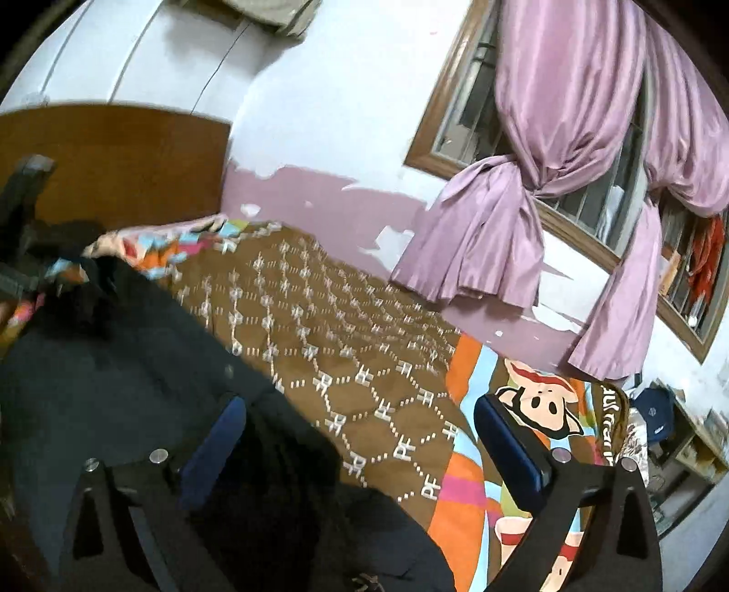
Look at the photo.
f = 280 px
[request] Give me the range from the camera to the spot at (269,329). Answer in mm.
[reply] ~485 millimetres
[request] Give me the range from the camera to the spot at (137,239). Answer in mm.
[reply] ~657 millimetres
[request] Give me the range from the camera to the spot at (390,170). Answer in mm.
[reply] ~917 millimetres
